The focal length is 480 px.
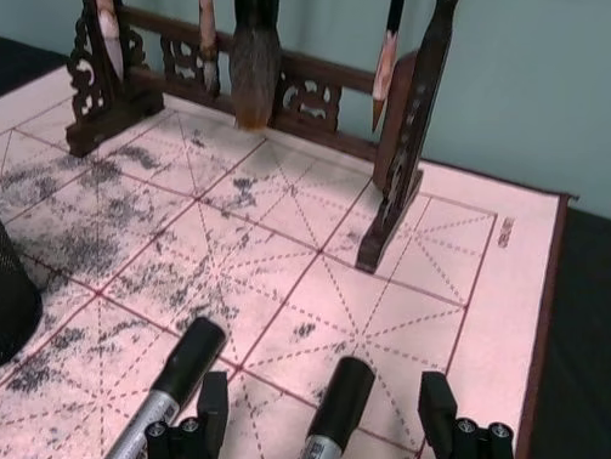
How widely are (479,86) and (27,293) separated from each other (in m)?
0.338

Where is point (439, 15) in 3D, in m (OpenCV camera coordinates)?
(0.068, -0.109, 0.243)

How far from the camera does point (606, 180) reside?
36.2 cm

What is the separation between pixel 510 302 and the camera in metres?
0.289

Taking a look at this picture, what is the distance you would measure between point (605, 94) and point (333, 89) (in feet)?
0.639

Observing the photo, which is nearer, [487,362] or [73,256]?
[487,362]

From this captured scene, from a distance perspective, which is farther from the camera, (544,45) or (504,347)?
(544,45)

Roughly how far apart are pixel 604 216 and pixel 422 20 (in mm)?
211

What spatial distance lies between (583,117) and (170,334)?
1.054 ft

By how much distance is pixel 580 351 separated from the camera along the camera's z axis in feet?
0.868

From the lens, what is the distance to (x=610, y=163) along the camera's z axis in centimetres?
35.4

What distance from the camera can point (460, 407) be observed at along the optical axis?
23.9 cm

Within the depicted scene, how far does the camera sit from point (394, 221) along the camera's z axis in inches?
12.34

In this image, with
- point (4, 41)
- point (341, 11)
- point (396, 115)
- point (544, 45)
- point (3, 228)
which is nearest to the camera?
point (3, 228)

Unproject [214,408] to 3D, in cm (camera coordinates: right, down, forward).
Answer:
(-2.9, 5.6, 14.8)

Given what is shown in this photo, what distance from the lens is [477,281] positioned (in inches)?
11.90

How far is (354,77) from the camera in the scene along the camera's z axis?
28.4 cm
